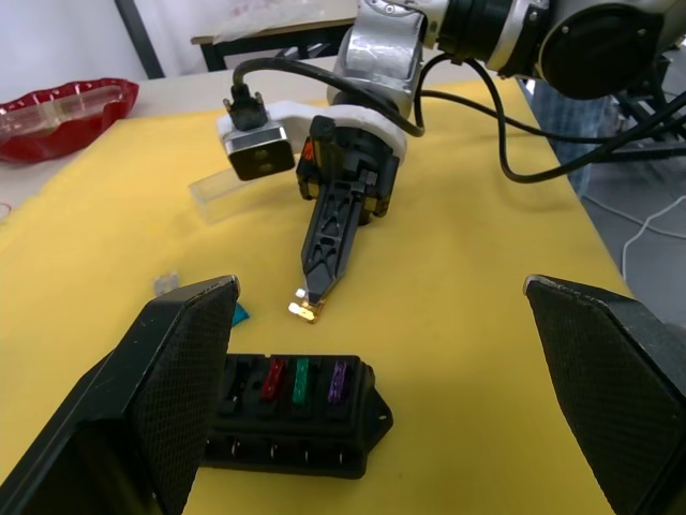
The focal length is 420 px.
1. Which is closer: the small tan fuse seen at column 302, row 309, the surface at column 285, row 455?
surface at column 285, row 455
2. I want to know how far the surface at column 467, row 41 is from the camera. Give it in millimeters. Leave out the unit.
300
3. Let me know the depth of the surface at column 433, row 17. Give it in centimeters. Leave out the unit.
29.2
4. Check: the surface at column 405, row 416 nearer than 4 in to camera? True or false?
False
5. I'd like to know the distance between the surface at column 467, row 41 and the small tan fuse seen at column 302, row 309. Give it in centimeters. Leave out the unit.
22.1
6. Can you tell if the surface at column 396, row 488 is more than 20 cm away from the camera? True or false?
False
